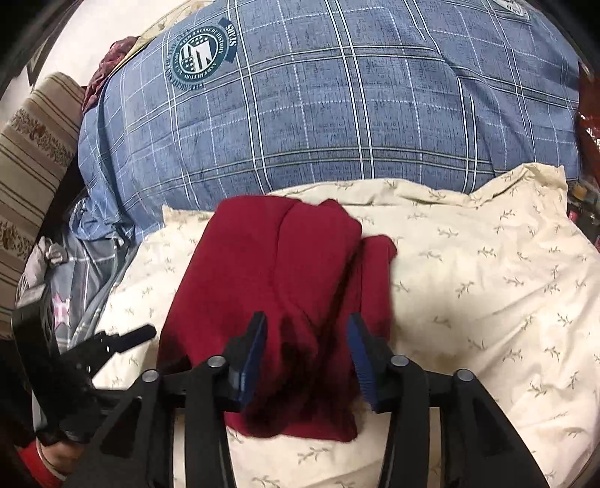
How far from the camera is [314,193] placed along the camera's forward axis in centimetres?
31.4

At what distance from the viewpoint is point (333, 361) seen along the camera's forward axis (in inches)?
6.03

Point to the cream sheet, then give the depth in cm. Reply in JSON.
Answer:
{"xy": [469, 282], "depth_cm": 18.0}

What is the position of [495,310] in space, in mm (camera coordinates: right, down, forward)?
(171, 48, 150)

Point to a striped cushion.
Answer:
[34, 151]

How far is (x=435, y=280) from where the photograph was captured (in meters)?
0.19

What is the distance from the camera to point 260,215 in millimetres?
237

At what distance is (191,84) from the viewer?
26.8cm

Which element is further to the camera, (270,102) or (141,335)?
(270,102)

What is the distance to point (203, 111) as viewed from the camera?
11.46 inches

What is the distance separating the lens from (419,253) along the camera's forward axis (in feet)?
0.72

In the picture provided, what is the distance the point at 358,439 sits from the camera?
0.12m

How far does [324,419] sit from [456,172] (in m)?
0.32

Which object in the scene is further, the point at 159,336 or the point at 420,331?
the point at 159,336

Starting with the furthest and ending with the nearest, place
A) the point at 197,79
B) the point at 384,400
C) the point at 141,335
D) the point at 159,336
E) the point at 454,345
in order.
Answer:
the point at 197,79, the point at 159,336, the point at 141,335, the point at 454,345, the point at 384,400

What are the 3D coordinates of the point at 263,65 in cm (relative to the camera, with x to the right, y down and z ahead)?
(-5.8, -27.1, 24.2)

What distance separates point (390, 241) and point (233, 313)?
161mm

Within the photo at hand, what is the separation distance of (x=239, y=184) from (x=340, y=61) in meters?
0.24

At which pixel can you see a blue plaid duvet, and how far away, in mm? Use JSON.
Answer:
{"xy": [338, 113], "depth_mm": 259}

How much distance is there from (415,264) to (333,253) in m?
0.09
